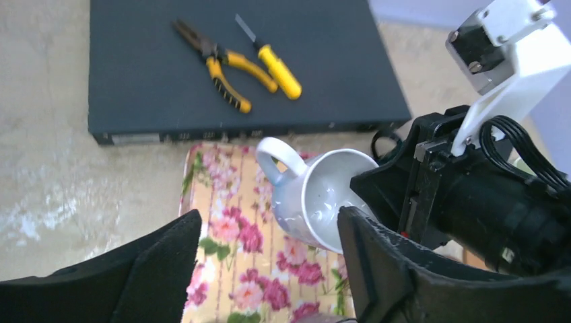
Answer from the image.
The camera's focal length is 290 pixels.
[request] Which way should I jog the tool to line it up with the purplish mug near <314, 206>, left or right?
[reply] right
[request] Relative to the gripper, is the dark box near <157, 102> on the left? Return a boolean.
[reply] True
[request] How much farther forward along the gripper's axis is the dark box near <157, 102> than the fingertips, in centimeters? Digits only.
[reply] 20.0
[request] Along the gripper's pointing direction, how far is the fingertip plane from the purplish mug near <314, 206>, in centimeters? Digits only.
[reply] 8.4
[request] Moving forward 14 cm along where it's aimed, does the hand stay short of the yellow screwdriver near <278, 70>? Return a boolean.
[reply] True
